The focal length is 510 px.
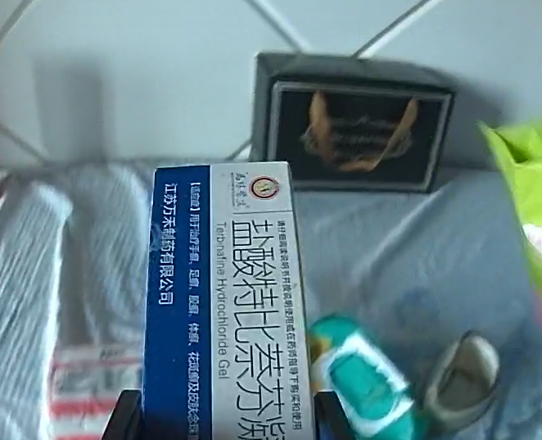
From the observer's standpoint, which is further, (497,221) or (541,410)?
(497,221)

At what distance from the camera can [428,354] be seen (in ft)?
1.656

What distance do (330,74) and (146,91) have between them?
0.935ft

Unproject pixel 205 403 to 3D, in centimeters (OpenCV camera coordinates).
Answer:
(-1.4, 3.9, 10.3)

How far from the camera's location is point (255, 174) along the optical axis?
5.44 inches

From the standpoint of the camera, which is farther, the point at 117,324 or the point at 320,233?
the point at 320,233

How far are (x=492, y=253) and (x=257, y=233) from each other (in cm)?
62.8

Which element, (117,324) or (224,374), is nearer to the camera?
(224,374)

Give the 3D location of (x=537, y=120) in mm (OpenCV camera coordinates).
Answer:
(517, -201, 873)

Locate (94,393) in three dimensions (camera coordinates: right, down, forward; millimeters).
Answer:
(-139, 136, 366)

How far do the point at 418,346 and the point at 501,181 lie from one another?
481 mm

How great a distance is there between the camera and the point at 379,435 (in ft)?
1.284

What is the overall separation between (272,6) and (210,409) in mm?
709

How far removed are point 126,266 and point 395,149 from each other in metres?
0.414

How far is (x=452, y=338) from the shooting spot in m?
0.525

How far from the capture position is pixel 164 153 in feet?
2.687

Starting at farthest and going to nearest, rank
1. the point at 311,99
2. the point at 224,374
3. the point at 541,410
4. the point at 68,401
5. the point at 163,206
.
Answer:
the point at 311,99 → the point at 541,410 → the point at 68,401 → the point at 163,206 → the point at 224,374

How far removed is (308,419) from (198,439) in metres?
0.024

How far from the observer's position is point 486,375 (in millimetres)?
459

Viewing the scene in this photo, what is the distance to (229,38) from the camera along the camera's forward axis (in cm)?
73.0

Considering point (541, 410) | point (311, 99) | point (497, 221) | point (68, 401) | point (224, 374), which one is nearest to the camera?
point (224, 374)

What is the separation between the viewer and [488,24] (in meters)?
0.765

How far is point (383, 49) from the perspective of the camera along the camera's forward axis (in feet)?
2.537
